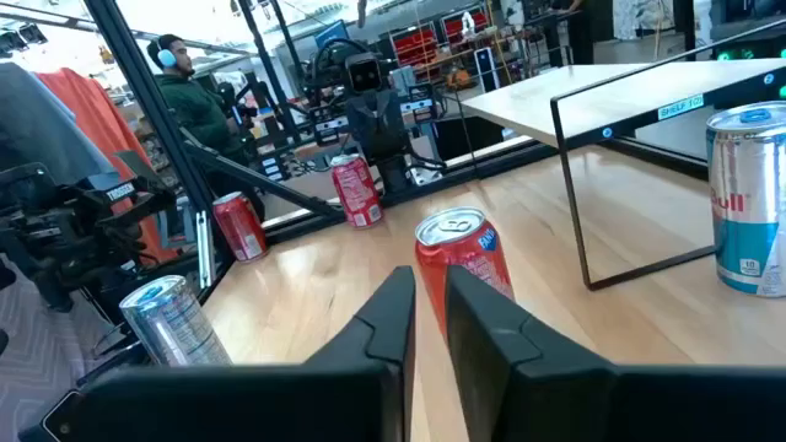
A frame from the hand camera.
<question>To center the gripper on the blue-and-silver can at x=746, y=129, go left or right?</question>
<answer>right</answer>
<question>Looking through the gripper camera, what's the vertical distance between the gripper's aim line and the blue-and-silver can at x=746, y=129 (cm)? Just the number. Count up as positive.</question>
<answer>2.0</answer>
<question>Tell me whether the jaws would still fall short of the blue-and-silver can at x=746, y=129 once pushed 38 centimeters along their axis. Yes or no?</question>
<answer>No</answer>
